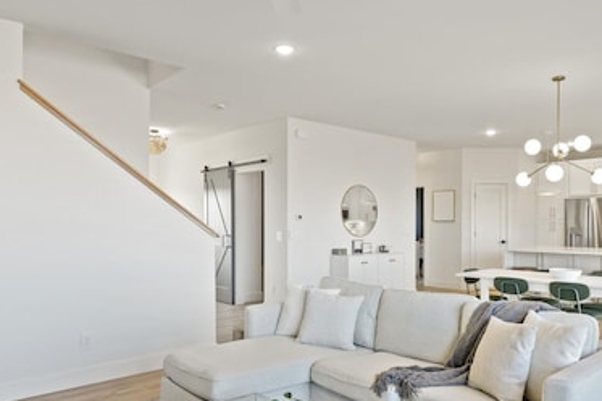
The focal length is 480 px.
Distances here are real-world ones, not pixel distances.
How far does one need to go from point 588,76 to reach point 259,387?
13.9ft

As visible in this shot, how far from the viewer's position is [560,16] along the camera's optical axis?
3290 mm

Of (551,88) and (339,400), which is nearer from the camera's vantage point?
(339,400)

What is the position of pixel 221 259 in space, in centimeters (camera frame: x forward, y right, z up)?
(830, -132, -102)

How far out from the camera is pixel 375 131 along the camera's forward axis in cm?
761

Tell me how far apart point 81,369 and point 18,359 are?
45cm

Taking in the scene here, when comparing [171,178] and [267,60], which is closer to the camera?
[267,60]

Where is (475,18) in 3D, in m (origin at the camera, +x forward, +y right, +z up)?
(3.38, 1.25, 1.29)

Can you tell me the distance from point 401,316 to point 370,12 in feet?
6.90

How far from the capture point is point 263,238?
283 inches

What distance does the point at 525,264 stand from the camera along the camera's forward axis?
755 cm

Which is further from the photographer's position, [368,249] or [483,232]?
[483,232]

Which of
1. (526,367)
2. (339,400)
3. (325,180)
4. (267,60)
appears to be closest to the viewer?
(526,367)

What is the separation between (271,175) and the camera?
6871 millimetres

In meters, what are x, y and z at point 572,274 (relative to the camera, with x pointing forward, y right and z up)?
(4.62, 2.75, -0.75)

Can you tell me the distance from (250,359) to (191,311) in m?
1.80

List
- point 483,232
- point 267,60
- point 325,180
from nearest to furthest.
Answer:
point 267,60, point 325,180, point 483,232

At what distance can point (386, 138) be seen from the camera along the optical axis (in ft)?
26.1

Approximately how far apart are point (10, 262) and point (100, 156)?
3.46 ft

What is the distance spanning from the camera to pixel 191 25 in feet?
12.1

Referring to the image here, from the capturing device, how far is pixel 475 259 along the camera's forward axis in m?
8.99

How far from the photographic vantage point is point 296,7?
2570 millimetres

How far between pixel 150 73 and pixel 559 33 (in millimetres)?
3985
